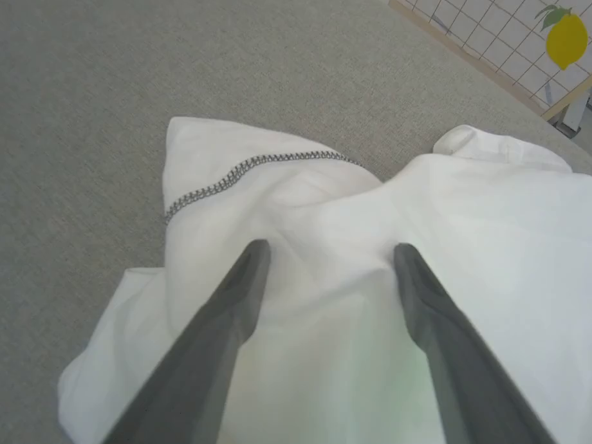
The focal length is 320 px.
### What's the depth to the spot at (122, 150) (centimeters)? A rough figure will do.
roughly 19 cm

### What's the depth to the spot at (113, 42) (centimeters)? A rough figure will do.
roughly 22 cm

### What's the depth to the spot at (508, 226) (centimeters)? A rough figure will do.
roughly 15 cm

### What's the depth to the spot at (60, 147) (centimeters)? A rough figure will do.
roughly 19 cm

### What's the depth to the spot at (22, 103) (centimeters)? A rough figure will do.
roughly 20 cm

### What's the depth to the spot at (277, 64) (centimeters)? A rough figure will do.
roughly 23 cm

